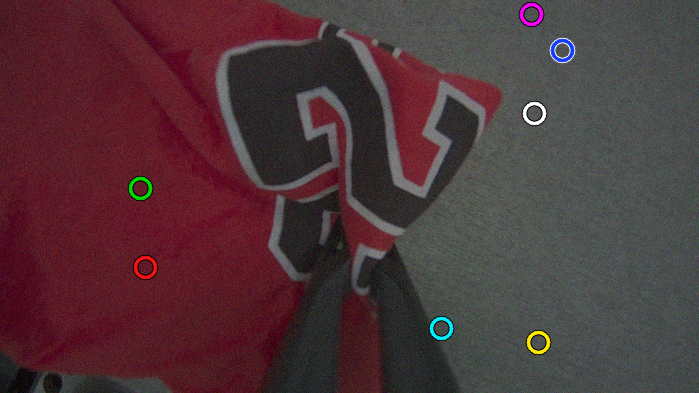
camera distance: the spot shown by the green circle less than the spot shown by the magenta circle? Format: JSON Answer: {"result": true}
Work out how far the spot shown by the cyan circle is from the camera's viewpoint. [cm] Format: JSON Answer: {"result_cm": 12.4}
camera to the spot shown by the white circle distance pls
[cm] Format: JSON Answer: {"result_cm": 12.6}
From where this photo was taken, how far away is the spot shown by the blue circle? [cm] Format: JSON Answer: {"result_cm": 12.9}
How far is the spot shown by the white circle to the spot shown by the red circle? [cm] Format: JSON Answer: {"result_cm": 18.2}
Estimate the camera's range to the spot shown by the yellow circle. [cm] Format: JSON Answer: {"result_cm": 12.6}
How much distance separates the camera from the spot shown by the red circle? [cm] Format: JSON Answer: {"result_cm": 10.3}
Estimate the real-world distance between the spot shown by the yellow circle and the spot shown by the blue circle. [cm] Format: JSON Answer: {"result_cm": 14.4}
